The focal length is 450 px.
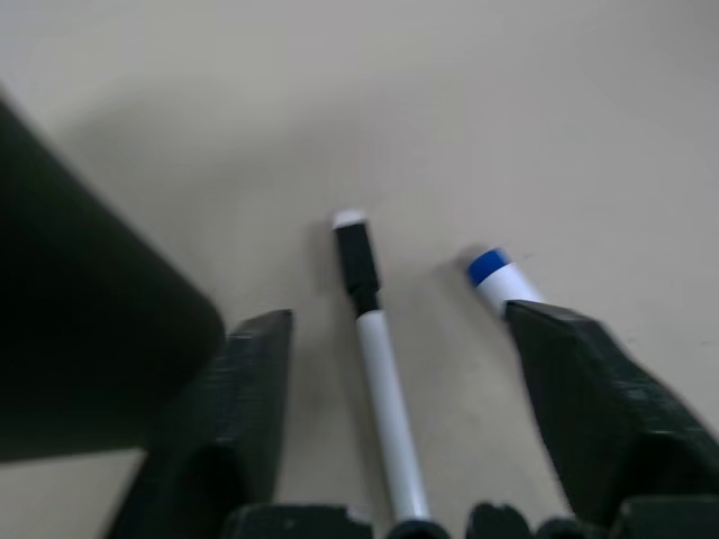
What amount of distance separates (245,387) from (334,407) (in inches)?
3.09

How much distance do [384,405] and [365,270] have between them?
0.147 feet

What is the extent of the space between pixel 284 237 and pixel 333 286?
27 mm

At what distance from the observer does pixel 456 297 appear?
15.1 centimetres

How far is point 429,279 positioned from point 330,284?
3.5 centimetres

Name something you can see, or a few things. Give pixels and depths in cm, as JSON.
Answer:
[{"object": "black-capped marker", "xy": [375, 371], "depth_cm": 13.5}]

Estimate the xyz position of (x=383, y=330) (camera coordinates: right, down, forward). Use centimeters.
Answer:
(0.8, 1.9, 14.1)

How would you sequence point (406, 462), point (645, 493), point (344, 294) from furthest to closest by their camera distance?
1. point (344, 294)
2. point (406, 462)
3. point (645, 493)

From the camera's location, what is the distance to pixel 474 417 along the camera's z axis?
0.433ft

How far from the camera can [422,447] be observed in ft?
0.433

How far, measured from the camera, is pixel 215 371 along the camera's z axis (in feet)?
0.227

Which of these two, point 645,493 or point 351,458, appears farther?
point 351,458

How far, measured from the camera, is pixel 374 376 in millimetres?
135

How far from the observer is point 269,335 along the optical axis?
0.266 ft

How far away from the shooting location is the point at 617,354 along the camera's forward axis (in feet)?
0.235

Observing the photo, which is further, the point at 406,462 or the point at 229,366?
the point at 406,462

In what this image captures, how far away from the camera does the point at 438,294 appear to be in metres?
0.152

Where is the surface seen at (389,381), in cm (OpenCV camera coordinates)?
(0.9, 3.3, 13.4)
